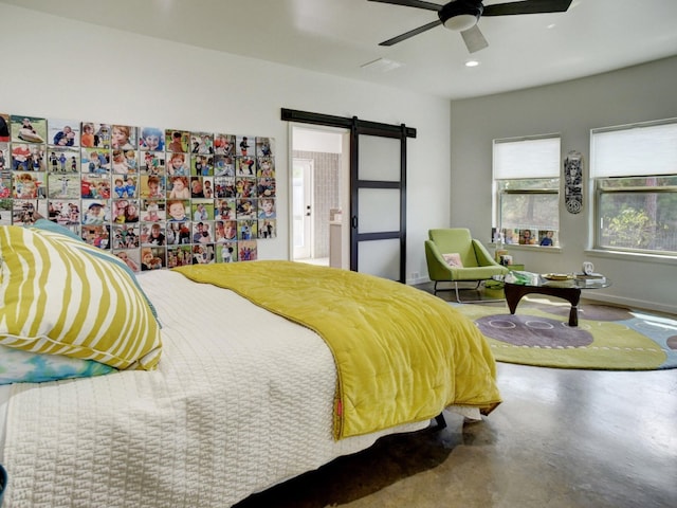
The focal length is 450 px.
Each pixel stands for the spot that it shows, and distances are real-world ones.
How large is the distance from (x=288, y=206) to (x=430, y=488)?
3677 millimetres

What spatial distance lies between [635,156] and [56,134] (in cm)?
585

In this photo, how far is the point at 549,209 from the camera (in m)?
5.88

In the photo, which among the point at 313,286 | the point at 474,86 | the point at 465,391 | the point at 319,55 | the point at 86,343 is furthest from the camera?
the point at 474,86

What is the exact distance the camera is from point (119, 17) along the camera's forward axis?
3.66m

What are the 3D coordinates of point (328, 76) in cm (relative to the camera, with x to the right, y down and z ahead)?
(-12, -210, 530)

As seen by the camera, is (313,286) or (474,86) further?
(474,86)

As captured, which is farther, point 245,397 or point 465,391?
point 465,391

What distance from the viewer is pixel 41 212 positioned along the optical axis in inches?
143

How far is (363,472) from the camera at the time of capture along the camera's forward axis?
194 cm

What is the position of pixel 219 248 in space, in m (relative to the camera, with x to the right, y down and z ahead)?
(-1.22, -0.06, 4.59)

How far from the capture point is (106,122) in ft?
12.8

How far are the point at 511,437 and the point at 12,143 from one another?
4.04m

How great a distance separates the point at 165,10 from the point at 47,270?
3.09m

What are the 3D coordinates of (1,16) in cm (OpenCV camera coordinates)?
(-256, -181, 340)

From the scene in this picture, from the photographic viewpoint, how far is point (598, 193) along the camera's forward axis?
17.8 feet

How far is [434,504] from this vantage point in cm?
175

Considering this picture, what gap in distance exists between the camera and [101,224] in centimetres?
392

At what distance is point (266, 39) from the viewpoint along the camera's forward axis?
416cm

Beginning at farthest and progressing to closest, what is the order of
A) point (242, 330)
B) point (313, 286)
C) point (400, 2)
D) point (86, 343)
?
point (400, 2)
point (313, 286)
point (242, 330)
point (86, 343)

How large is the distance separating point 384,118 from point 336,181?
3494 millimetres

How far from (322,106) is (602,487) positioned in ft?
14.9
